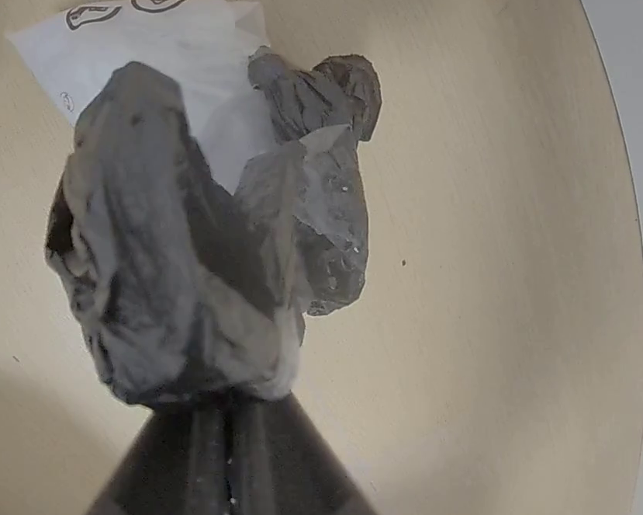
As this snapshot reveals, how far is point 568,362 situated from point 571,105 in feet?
0.644

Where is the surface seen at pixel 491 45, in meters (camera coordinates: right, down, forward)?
(0.103, -0.114, 0.208)

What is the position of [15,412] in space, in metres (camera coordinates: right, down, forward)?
(-0.199, 0.120, 0.225)

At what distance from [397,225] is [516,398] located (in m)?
0.187

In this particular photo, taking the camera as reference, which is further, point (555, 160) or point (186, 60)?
point (555, 160)

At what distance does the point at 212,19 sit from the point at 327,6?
0.076m

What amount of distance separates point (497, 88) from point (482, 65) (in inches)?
0.64

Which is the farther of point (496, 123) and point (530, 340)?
point (530, 340)

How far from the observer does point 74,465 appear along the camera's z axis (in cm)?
25.0

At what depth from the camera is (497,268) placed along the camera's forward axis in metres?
0.260

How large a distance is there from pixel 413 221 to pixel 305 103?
124 millimetres

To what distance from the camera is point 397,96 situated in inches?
8.09

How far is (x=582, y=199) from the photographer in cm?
26.1

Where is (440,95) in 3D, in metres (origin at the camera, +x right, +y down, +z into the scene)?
(0.068, -0.085, 0.211)

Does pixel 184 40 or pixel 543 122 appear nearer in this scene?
pixel 184 40

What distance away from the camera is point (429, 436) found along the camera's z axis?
302 millimetres

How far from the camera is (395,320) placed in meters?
0.254

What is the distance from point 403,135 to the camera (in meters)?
0.214

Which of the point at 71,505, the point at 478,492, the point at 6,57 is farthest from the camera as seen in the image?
the point at 478,492

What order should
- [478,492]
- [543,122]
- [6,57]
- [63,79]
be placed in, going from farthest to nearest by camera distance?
[478,492]
[543,122]
[6,57]
[63,79]

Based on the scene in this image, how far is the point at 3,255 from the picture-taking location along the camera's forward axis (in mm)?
186

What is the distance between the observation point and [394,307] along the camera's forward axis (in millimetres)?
251

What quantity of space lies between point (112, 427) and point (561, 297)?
1.045ft
